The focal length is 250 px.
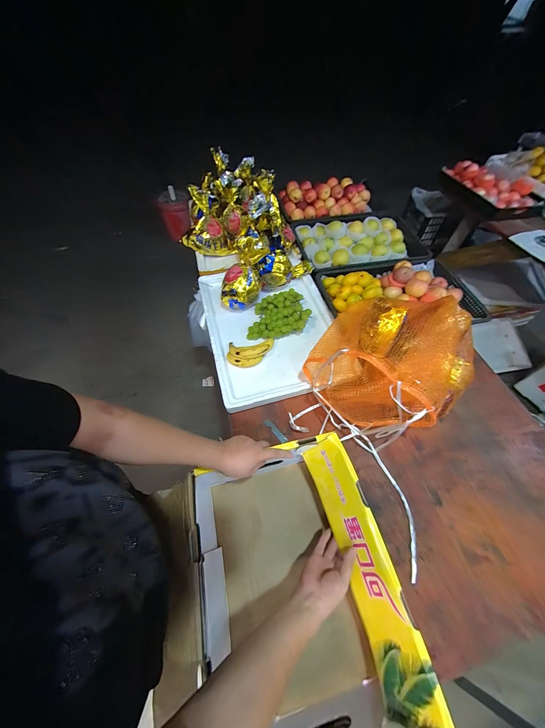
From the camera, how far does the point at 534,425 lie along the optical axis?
0.758 meters

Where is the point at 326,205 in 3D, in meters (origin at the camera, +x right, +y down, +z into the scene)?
(0.294, -0.871, 1.352)

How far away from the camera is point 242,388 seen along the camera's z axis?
76.8 cm

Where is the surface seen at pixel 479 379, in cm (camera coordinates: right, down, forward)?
(69.4, 5.1, 82.5)

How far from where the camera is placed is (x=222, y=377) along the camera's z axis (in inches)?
30.46

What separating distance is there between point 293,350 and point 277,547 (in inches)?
22.09

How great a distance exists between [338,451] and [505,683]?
3.370 feet

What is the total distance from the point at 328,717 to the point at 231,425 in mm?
566

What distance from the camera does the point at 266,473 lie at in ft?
2.145

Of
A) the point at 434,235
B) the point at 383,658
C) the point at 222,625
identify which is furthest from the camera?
the point at 434,235

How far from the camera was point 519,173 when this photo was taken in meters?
1.493

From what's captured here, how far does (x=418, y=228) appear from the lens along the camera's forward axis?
199.8 centimetres

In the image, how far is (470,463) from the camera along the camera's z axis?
69.1 centimetres

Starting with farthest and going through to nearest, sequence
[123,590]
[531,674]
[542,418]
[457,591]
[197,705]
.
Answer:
[542,418]
[531,674]
[457,591]
[197,705]
[123,590]

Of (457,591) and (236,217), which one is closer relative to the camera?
(457,591)

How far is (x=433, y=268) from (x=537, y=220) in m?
0.957

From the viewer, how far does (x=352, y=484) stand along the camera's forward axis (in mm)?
511

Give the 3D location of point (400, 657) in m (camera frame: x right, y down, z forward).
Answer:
(0.206, 0.470, 0.396)

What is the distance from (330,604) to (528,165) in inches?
95.59

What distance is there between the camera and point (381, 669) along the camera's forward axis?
0.412 meters

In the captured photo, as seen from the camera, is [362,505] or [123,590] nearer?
[123,590]

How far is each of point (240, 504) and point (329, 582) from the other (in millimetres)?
265

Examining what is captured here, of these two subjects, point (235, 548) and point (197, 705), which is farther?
point (235, 548)
